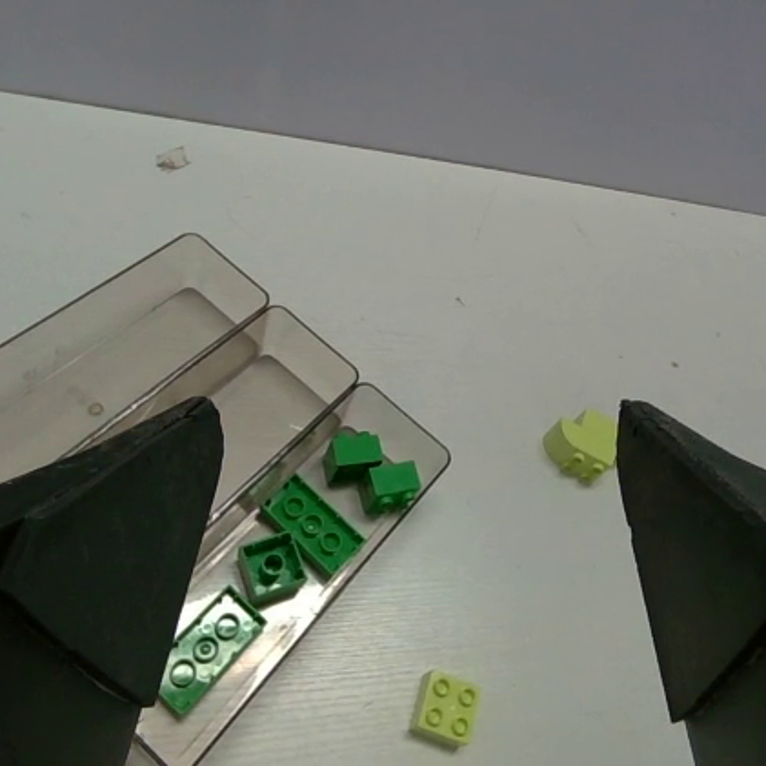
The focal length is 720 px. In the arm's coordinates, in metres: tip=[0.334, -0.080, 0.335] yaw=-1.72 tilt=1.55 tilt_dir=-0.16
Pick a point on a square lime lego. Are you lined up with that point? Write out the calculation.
Square lime lego: at (448, 701)
Going straight down, the gripper lands at: (239, 709)
Offset right in the picture ≈ 0.115 m
Offset up in the picture ≈ 0.008 m
Picture right, in the arm's axes = (cos(yaw), sin(yaw)) = (cos(-1.72), sin(-1.72)) = (-0.149, -0.989)
Picture up, in the arm's axes = (-sin(yaw), cos(yaw)) = (0.989, -0.149)
Move = offset right × picture right + offset up × picture up = 0.115 × (-0.149, -0.989) + 0.008 × (0.989, -0.149) = (-0.009, -0.115) m
Goal = tip + move = (0.334, -0.080) + (-0.009, -0.115) = (0.325, -0.195) m
Length of the move = √((-0.009)² + (-0.115)²) = 0.115 m
Lined up (within 0.02 m)? 0.115 ≥ 0.02, so no
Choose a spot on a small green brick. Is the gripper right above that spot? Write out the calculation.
Small green brick: at (352, 452)
Going straight down, the gripper lands at: (239, 709)
Offset right in the picture ≈ 0.042 m
Offset up in the picture ≈ 0.146 m
Picture right, in the arm's axes = (cos(yaw), sin(yaw)) = (cos(-1.72), sin(-1.72)) = (-0.149, -0.989)
Picture up, in the arm's axes = (-sin(yaw), cos(yaw)) = (0.989, -0.149)
Move = offset right × picture right + offset up × picture up = 0.042 × (-0.149, -0.989) + 0.146 × (0.989, -0.149) = (0.138, -0.063) m
Goal = tip + move = (0.334, -0.080) + (0.138, -0.063) = (0.472, -0.143) m
Length of the move = √(0.138² + (-0.063)²) = 0.152 m
Lined up (within 0.02 m)? 0.152 ≥ 0.02, so no
